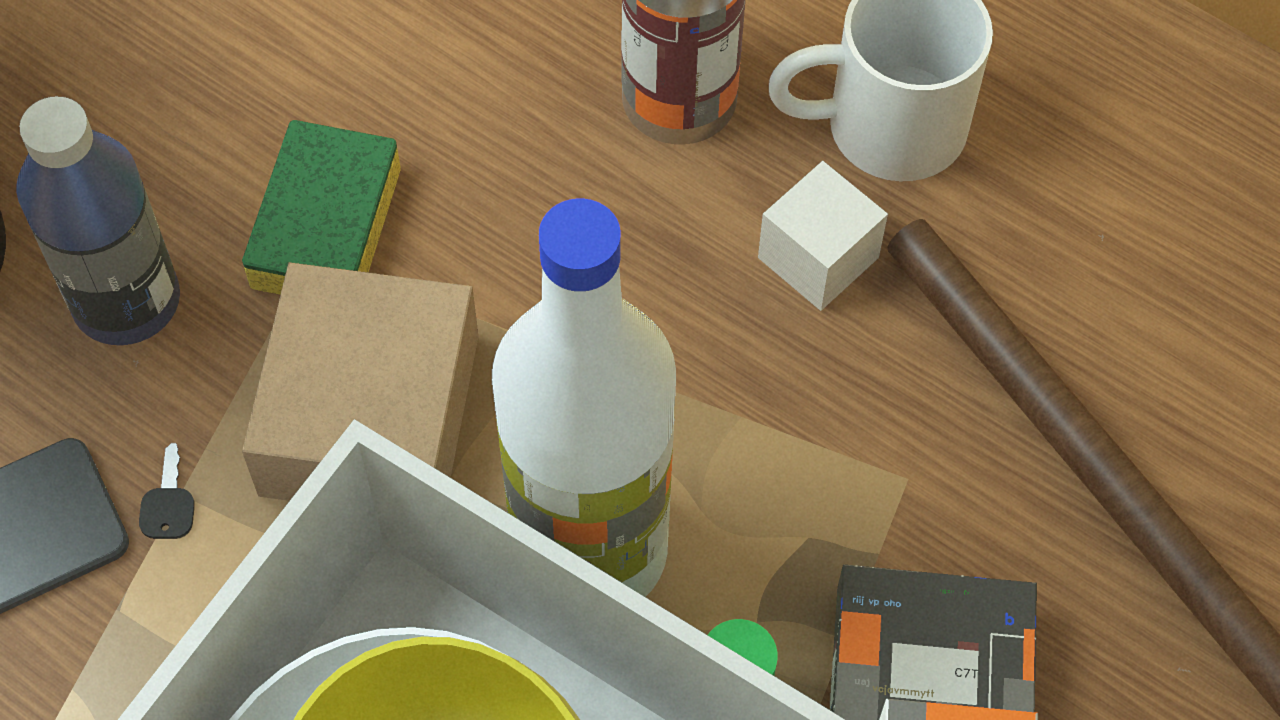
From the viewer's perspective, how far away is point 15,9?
1.22 meters

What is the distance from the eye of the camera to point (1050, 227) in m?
1.16

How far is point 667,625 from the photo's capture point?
0.93 metres

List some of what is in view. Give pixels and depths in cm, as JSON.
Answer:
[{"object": "cube", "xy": [821, 235], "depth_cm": 110.8}, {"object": "bottle", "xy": [95, 225], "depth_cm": 102.7}]

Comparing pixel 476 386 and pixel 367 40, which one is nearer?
pixel 476 386

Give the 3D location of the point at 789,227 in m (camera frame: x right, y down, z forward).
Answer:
(0.075, -0.067, 1.110)

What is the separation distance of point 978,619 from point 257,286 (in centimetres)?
40.2

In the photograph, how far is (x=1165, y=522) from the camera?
105.9cm

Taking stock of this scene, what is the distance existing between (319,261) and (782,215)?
23.5 centimetres

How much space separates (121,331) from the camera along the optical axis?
1114 millimetres

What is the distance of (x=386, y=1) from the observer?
1226mm

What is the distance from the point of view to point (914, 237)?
1130mm

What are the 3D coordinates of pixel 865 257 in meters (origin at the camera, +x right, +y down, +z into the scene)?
(0.116, -0.053, 1.135)

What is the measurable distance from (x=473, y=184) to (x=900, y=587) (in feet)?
1.05

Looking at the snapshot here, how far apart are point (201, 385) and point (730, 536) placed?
27.8cm

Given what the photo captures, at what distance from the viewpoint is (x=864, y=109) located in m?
1.13

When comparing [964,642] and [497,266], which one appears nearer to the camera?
[964,642]

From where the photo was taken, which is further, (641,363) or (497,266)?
(497,266)
